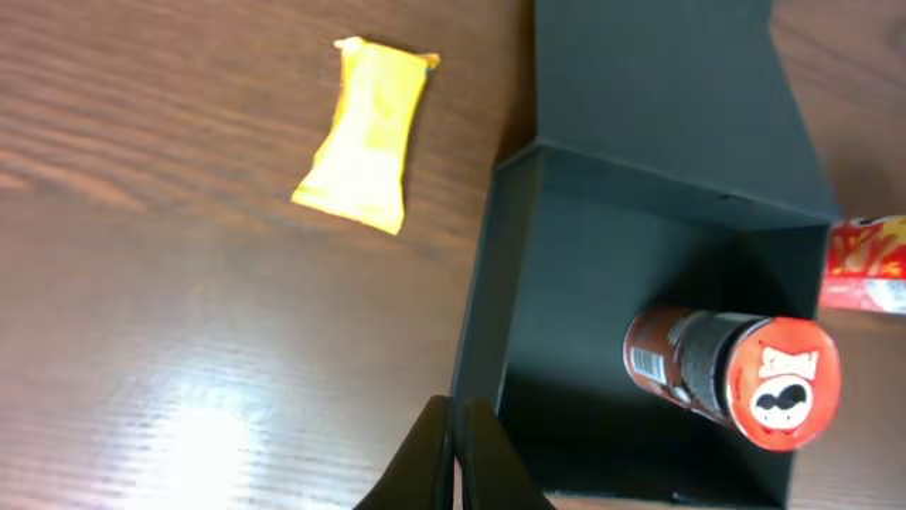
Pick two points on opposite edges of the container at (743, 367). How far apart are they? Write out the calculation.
Actual size ≈ 6.1 cm
Edge pixels: (726, 426), (737, 313)
Size in the image = √((737 − 726)² + (426 − 313)²) = 114 px
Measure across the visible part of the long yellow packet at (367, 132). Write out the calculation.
Actual size ≈ 10.4 cm
Edge pixels: (345, 216), (391, 48)
Size in the image = √((391 − 345)² + (216 − 48)²) = 174 px
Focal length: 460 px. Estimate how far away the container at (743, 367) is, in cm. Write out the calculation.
Distance = focal length × actual size / size in the image = 460 × 6.1 / 114 = 24.6 cm
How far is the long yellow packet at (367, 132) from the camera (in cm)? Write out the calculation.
Distance = focal length × actual size / size in the image = 460 × 10.4 / 174 = 27.5 cm
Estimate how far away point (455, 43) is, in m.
0.310
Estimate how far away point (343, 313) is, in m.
0.296
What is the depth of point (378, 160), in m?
0.273
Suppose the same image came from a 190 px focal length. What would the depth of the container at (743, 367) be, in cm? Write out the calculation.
Distance = focal length × actual size / size in the image = 190 × 6.1 / 114 = 10.2 cm
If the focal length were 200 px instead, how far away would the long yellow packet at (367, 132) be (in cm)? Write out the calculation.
Distance = focal length × actual size / size in the image = 200 × 10.4 / 174 = 12.0 cm
